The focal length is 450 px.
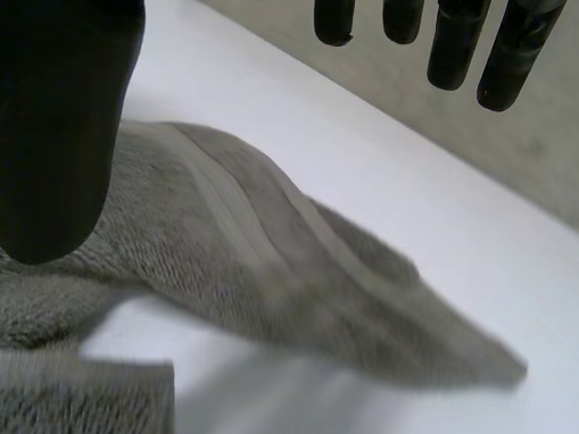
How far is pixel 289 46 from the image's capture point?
33.50 inches

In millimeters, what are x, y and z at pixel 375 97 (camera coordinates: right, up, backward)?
(152, 210, -770)

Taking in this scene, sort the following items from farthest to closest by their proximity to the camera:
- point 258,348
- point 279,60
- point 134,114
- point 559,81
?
point 279,60 > point 559,81 > point 134,114 > point 258,348

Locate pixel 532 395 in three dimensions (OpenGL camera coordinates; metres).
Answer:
(0.178, -0.131, -0.320)

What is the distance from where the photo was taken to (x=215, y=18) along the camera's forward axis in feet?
2.898

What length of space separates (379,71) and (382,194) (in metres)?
0.349

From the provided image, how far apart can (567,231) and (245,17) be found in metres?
0.706

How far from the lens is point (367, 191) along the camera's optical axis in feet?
1.609

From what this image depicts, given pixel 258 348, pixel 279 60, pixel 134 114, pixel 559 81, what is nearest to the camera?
pixel 258 348

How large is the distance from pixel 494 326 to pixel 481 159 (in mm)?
389

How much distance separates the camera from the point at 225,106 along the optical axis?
0.533 metres

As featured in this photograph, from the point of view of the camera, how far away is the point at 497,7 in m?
0.618

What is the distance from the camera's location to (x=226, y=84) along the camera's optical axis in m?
0.591

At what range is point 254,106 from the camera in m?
0.566

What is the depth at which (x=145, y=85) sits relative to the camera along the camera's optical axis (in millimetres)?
497

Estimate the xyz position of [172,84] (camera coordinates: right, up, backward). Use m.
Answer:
(-0.136, 0.155, -0.525)

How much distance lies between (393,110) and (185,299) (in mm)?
583

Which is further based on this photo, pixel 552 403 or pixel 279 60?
pixel 279 60

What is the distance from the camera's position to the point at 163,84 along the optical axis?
0.516m

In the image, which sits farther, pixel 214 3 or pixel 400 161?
pixel 214 3

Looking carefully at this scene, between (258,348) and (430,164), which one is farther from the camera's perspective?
(430,164)

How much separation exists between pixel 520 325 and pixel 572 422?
9.1 cm

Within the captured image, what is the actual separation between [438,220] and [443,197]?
72 mm
